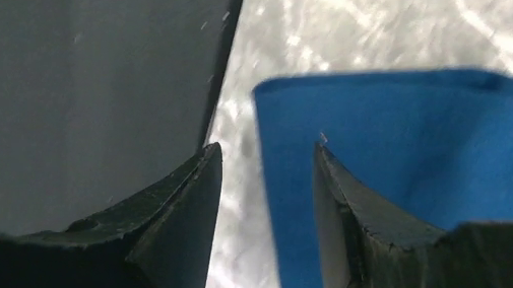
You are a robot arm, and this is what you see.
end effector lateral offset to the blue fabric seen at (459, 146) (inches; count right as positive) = 3.2
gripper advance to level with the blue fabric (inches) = 0.4
